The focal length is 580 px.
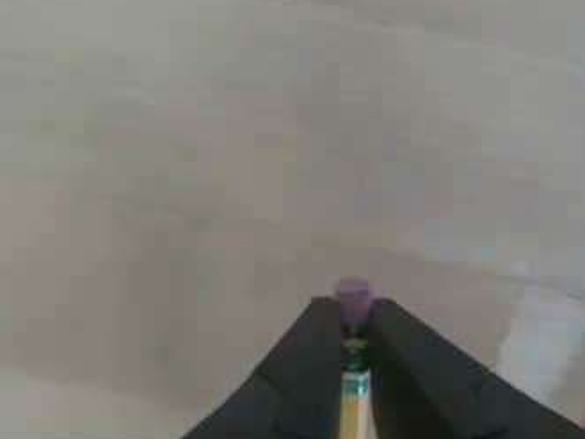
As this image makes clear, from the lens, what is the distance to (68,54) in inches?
4.53

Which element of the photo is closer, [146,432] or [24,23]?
[24,23]

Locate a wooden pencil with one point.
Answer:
(352, 372)

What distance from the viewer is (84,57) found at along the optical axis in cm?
11.5

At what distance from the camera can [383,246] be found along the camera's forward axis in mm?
121

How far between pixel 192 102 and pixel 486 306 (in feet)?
0.25

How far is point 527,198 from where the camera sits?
11.7 cm

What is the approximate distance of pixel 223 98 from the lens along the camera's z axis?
0.379ft

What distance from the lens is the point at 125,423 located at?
5.30 inches

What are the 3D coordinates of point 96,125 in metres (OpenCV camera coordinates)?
(-0.040, -0.019, 0.118)

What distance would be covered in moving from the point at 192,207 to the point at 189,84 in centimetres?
2.5

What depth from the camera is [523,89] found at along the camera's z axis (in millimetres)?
112

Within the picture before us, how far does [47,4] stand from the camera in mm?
113

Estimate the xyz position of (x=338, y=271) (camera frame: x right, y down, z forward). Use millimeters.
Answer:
(10, 11, 123)

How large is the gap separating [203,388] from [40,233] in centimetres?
4.9

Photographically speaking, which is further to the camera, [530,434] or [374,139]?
[374,139]

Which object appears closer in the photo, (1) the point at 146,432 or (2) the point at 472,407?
(2) the point at 472,407
